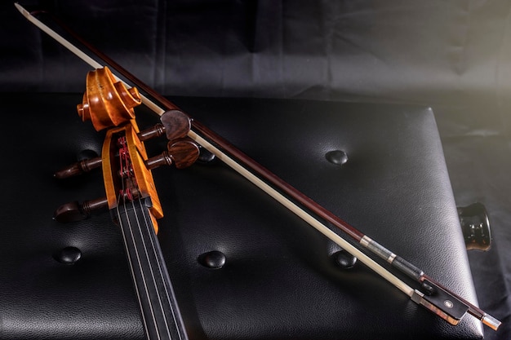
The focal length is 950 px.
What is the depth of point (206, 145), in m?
1.098
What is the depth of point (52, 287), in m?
0.986
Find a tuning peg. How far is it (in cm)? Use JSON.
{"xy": [175, 155], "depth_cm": 102.3}
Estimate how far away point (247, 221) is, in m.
1.054
